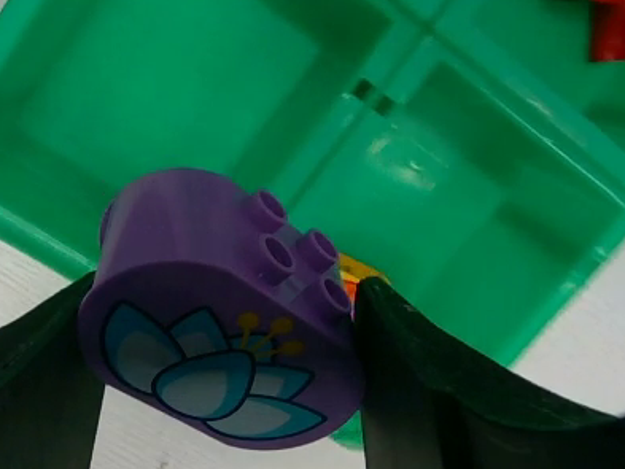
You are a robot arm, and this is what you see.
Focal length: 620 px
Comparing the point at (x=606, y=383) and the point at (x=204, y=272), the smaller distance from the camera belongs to the point at (x=204, y=272).
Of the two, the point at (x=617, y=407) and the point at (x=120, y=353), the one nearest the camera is the point at (x=120, y=353).
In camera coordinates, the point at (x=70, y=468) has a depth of 11.0 cm.
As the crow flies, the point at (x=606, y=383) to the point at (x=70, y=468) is 34.6 cm.
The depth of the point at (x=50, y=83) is 26.9 cm.
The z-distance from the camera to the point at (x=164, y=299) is 10.7 cm.
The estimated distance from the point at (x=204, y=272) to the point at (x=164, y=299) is 0.9 cm.
